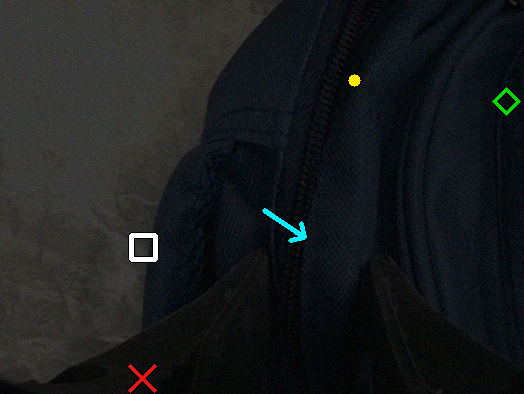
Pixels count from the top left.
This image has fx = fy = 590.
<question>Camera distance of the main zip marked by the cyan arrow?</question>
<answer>about 0.13 m</answer>
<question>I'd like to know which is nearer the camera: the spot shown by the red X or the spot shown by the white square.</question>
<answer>the spot shown by the red X</answer>
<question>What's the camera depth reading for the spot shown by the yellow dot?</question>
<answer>about 0.13 m</answer>
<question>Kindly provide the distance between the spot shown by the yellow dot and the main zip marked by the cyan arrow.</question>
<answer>about 0.04 m</answer>
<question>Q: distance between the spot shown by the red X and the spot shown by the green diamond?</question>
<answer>about 0.11 m</answer>
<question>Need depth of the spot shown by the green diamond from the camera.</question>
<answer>about 0.14 m</answer>
